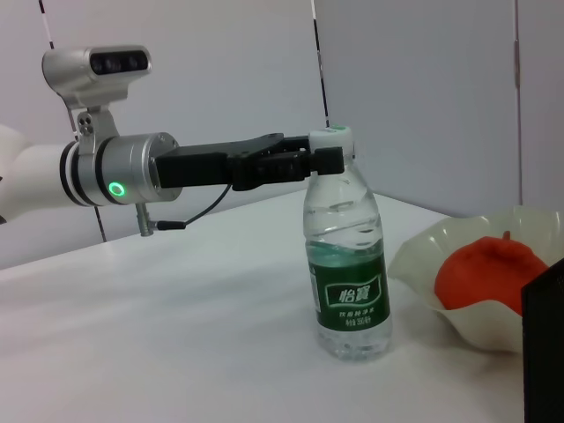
What's the camera depth reading for the bottle @ (345, 255)? Report lengths in millimeters. Tell me briefly.
Depth: 387 mm.
How far is the surface at (98, 148) from me, looking through this camera? Report lengths in millimeters. Tell me briefly.
I'd estimate 416 mm.
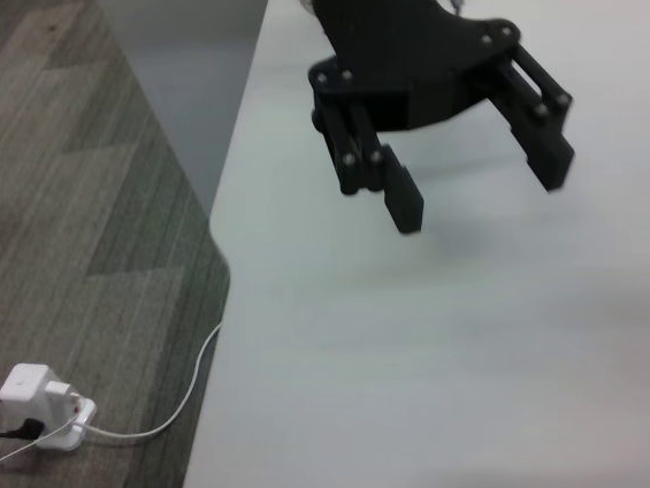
What's the camera depth reading for the surface at (182, 2)? Report lengths in millimeters. Tell me briefly.
Depth: 781 mm.
How far is the power adapter @ (37, 405) from me, looking through this camera? Report lengths in millimeters. Tell me briefly.
I'd estimate 1224 mm.
